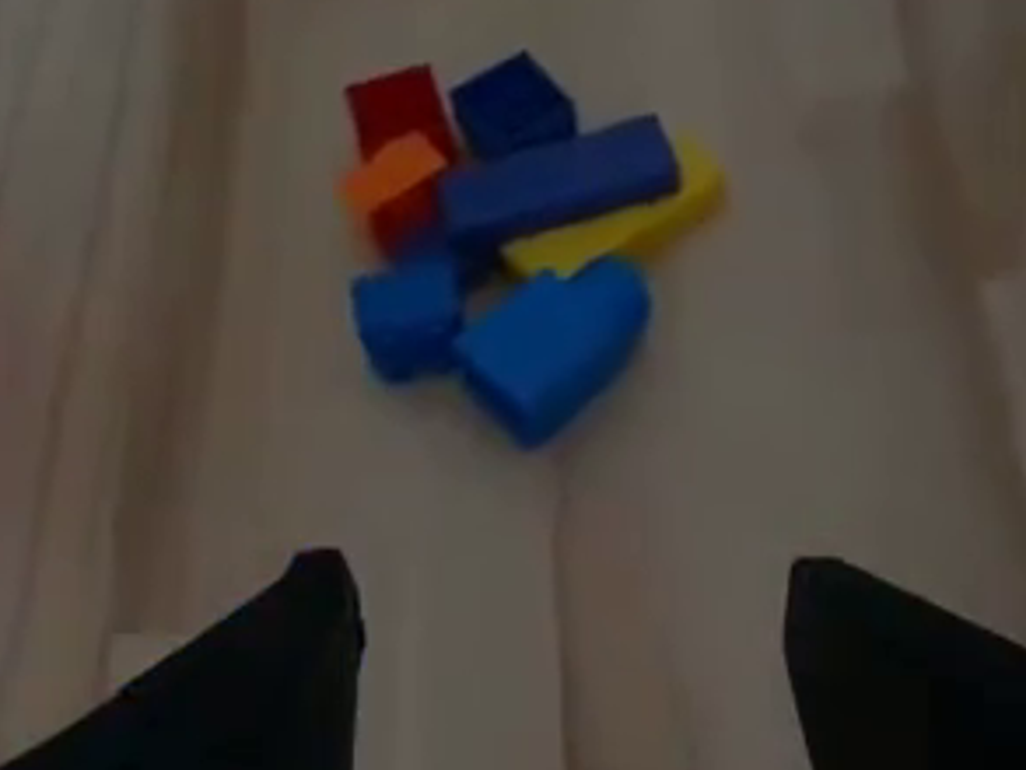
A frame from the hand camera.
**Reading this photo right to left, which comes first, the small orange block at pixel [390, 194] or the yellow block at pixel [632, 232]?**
the yellow block

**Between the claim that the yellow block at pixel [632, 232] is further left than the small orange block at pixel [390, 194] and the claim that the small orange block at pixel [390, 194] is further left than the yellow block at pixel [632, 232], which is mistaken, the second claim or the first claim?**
the first claim

